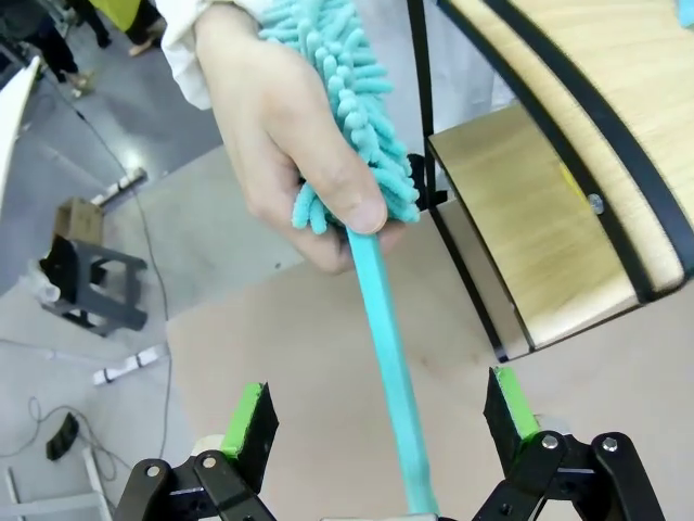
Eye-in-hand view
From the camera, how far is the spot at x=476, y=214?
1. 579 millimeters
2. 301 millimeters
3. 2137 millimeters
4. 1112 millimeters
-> 2.
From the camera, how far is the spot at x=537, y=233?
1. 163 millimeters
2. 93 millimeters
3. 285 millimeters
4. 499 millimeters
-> 3.
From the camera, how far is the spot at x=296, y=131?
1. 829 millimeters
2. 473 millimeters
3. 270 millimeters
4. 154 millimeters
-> 4.
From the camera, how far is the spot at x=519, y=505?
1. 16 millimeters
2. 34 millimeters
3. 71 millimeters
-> 3.
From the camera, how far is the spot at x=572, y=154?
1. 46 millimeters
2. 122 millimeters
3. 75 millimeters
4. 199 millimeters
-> 2.
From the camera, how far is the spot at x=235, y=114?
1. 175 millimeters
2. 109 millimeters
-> 1.
